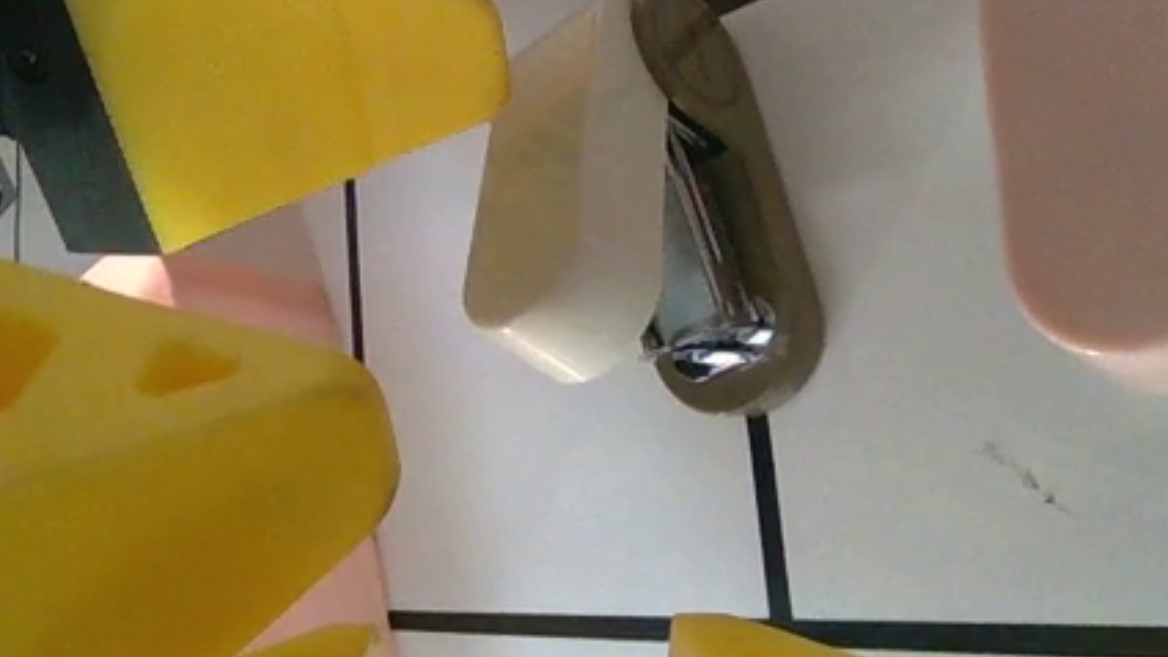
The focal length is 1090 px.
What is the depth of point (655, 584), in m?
0.180
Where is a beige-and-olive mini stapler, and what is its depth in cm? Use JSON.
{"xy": [638, 235], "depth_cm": 14.2}
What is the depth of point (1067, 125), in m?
0.103
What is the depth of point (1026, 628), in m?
0.138
